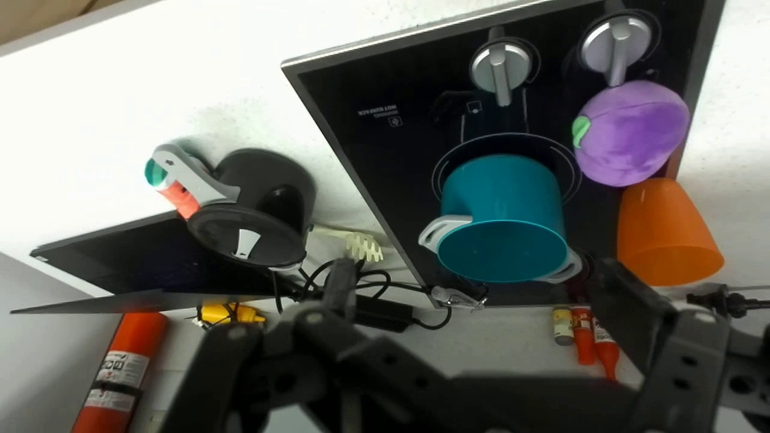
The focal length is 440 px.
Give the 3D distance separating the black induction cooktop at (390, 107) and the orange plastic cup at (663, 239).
around 0.25 metres
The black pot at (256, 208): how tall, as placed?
around 0.09 metres
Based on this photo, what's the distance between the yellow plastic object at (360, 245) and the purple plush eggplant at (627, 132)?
around 0.34 metres
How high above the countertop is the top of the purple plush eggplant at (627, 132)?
around 0.07 metres
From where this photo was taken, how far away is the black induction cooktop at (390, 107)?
around 0.37 metres
